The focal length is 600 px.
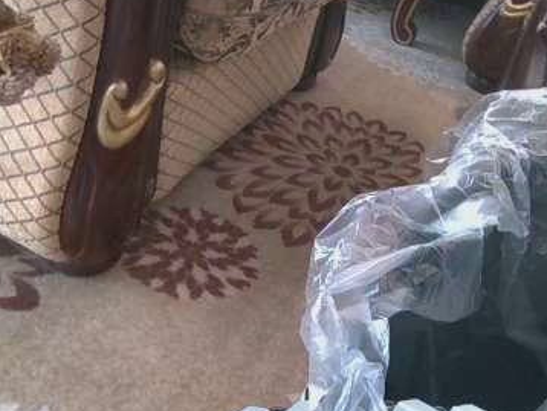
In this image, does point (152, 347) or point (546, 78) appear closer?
point (546, 78)

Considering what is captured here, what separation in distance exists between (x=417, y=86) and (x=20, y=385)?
4.306ft

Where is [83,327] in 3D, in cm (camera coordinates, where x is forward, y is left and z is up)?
(78.6, 24.6, -16.0)

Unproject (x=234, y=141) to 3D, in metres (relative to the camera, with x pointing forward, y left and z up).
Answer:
(1.212, 0.075, 0.124)

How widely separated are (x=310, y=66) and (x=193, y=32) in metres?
0.635

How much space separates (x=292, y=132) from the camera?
1.302m

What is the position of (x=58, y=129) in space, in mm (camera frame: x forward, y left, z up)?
(687, 235, 82)

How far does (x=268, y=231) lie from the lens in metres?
1.018

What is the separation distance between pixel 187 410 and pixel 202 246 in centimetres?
29.7

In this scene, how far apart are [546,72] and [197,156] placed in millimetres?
563

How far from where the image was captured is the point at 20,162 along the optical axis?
710 millimetres

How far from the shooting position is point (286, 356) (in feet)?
2.678

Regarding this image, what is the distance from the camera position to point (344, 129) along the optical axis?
1.364 metres

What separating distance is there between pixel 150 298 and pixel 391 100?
947mm

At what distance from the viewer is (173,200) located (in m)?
1.027

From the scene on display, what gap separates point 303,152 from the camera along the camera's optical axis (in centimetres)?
124.4

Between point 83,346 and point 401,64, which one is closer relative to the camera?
point 83,346

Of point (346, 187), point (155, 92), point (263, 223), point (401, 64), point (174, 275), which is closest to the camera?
point (155, 92)

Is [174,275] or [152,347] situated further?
[174,275]

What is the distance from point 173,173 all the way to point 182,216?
8.4cm

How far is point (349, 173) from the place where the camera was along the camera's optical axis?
1221 millimetres

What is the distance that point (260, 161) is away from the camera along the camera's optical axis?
1.181 metres

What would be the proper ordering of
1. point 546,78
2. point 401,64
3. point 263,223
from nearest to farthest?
point 546,78
point 263,223
point 401,64
